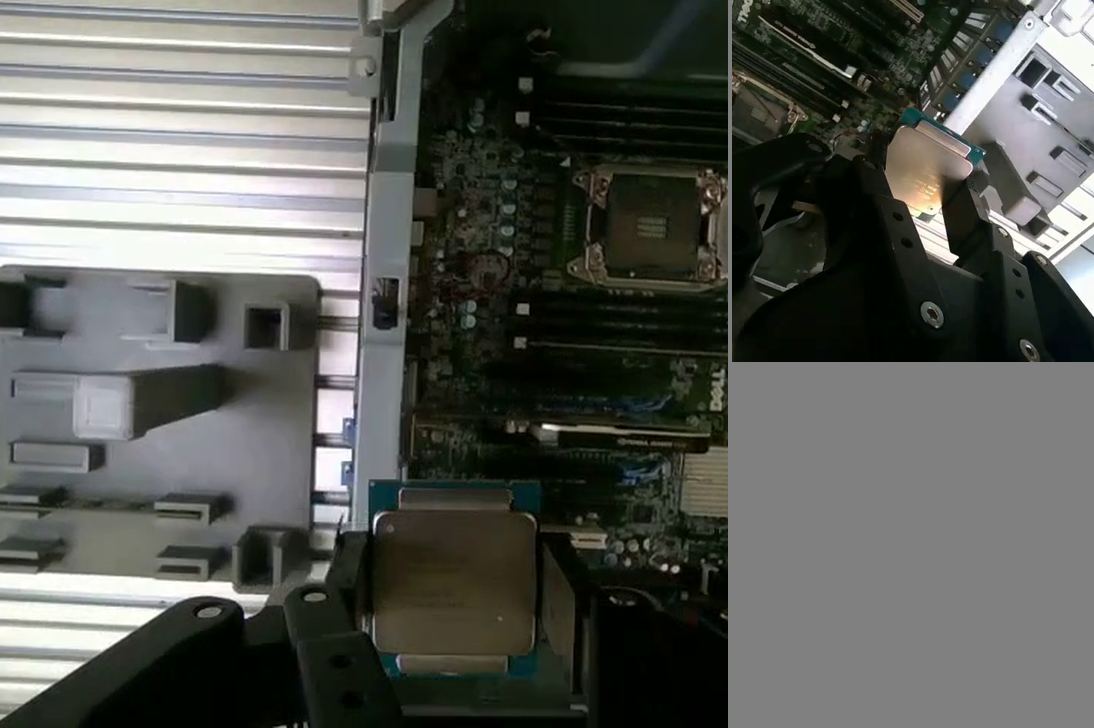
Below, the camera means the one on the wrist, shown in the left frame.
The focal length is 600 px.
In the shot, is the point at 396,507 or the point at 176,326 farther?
the point at 176,326

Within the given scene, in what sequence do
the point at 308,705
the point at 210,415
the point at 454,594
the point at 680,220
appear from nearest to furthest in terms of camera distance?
the point at 308,705
the point at 454,594
the point at 680,220
the point at 210,415

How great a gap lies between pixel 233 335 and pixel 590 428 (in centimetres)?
23.5

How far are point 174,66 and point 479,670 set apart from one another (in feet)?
1.346

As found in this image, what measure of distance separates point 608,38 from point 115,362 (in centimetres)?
36.4

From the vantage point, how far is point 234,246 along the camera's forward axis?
41.0 cm

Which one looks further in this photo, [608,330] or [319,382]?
[319,382]

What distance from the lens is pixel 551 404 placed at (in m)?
0.373

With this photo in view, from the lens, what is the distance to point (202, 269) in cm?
41.2

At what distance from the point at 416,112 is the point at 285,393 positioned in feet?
0.707

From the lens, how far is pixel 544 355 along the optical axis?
0.370 meters

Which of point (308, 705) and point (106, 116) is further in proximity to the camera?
point (106, 116)

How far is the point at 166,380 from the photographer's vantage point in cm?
31.6

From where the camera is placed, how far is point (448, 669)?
0.509 ft

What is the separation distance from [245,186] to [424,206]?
133 mm

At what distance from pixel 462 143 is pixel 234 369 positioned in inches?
8.15

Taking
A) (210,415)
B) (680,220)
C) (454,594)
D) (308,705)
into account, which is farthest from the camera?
(210,415)

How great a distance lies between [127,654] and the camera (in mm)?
91

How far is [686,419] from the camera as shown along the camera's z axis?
0.367 m

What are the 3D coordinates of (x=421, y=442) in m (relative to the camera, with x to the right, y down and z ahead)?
(0.037, 0.050, 0.380)

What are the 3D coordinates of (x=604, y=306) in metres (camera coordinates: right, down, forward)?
(0.151, -0.037, 0.366)

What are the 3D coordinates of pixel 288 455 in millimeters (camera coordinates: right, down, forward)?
(-50, 62, 406)

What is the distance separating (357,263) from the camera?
0.403m
